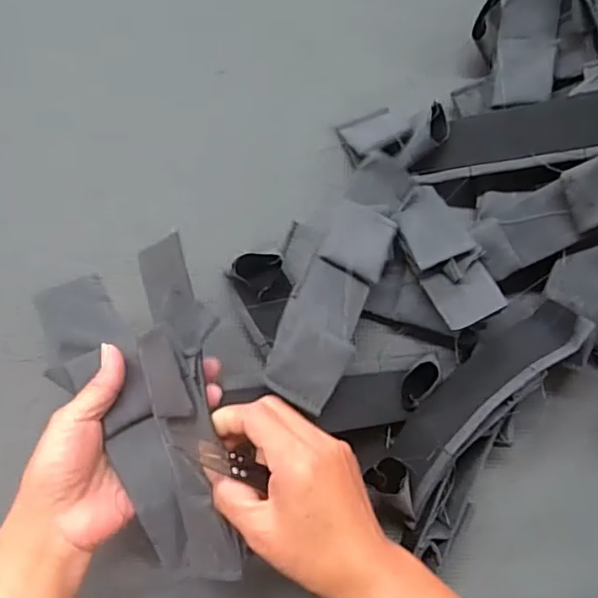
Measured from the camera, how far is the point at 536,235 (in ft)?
1.398

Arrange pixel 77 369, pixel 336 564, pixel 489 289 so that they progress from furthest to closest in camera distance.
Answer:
pixel 489 289 → pixel 77 369 → pixel 336 564

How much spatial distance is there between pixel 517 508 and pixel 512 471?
0.095 ft

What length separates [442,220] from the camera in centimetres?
42.8

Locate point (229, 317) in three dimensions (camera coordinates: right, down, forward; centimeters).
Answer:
(-5.2, 1.5, 44.2)

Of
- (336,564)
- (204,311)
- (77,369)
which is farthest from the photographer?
(77,369)

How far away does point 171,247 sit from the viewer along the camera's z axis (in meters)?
0.345

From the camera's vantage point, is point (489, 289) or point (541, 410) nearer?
point (489, 289)

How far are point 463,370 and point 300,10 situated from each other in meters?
0.356

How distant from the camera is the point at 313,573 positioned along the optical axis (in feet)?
0.913

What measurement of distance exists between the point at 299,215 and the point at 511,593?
0.334 meters

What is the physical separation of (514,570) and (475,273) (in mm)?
233

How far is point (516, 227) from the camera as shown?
1.417 feet

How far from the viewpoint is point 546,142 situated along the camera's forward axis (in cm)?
42.2

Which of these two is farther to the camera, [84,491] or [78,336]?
[78,336]

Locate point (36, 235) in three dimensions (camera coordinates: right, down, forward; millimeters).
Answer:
(-213, -50, 490)

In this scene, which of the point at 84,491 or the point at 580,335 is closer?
the point at 84,491

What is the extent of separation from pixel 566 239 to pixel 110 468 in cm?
34.7

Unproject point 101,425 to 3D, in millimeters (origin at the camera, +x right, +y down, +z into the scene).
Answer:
(-119, 77, 353)

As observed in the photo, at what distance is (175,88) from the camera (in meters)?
0.538

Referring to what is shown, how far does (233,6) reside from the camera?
542 millimetres

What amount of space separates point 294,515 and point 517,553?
0.249 metres

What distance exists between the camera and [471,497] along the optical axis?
396mm
